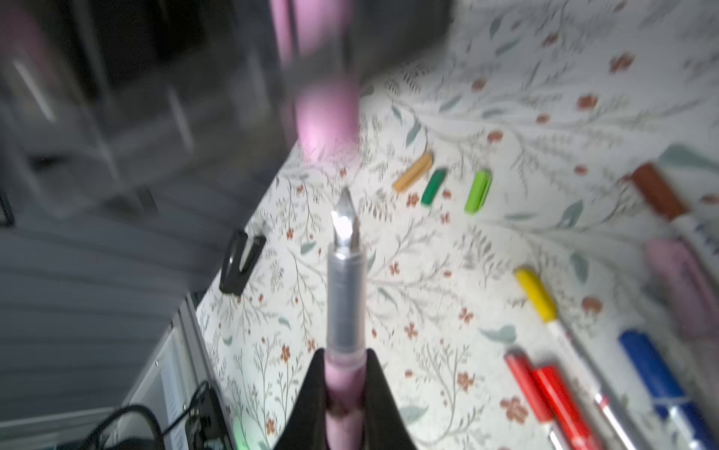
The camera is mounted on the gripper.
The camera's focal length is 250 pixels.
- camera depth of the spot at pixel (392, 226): 0.31 metres
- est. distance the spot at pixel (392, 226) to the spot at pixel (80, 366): 0.63 metres
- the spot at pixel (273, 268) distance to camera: 0.41 metres
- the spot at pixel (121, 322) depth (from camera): 0.49 metres
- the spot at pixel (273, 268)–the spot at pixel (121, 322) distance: 0.35 metres
